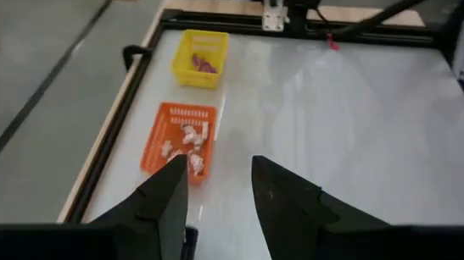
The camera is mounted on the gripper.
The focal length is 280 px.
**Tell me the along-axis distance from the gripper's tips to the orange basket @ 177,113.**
It's 42.9 centimetres.

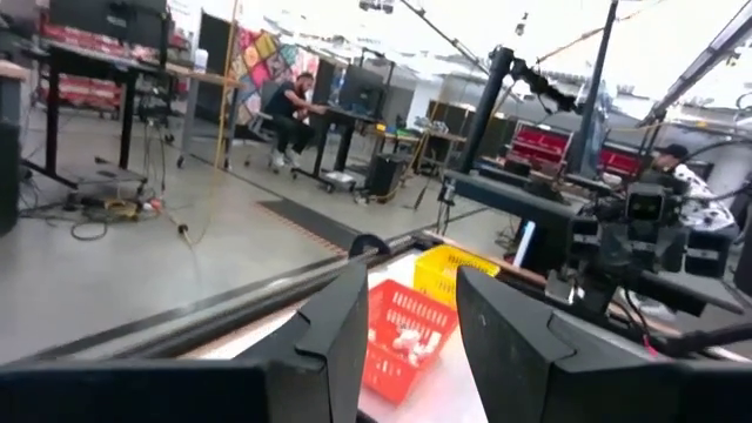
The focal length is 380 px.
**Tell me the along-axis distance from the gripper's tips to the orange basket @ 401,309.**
It's 33.0 centimetres.

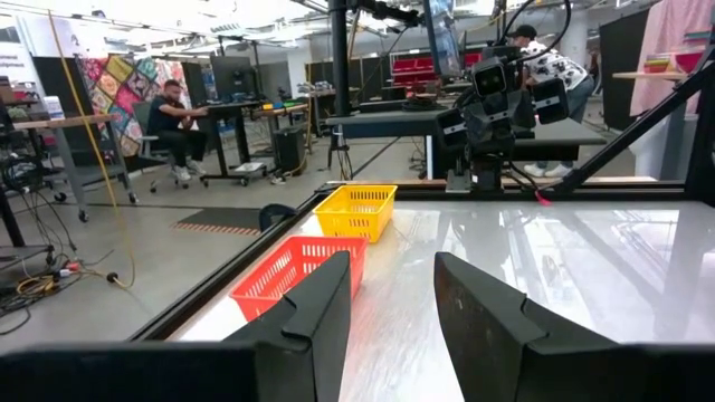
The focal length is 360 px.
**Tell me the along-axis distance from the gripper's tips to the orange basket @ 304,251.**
It's 33.9 centimetres.

